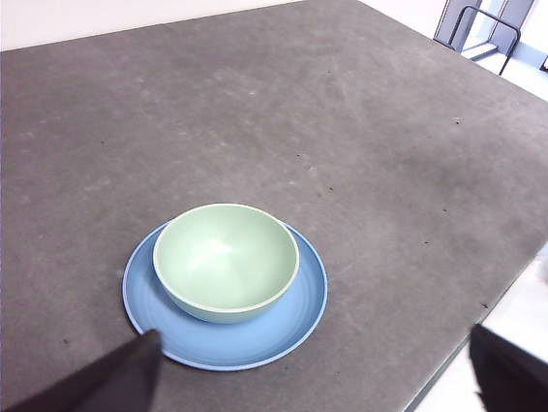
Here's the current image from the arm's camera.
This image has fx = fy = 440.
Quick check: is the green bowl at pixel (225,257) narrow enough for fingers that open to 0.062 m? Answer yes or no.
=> No
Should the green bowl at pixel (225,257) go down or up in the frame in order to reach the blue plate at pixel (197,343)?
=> down
